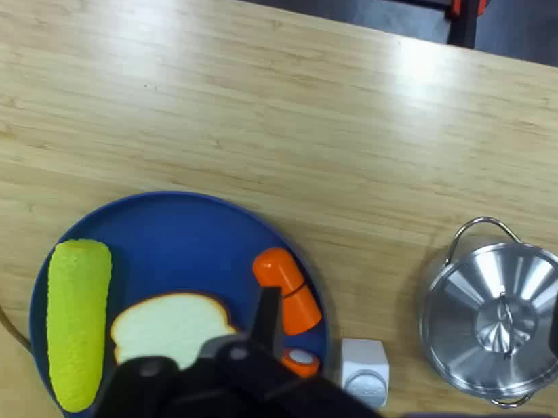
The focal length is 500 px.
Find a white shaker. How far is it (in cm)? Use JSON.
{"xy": [365, 371], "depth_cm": 36.3}
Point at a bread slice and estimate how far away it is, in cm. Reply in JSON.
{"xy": [173, 326], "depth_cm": 39.4}
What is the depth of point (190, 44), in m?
0.366
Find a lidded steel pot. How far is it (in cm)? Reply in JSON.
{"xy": [498, 321], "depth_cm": 36.1}
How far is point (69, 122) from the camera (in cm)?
38.0
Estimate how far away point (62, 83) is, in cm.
37.3
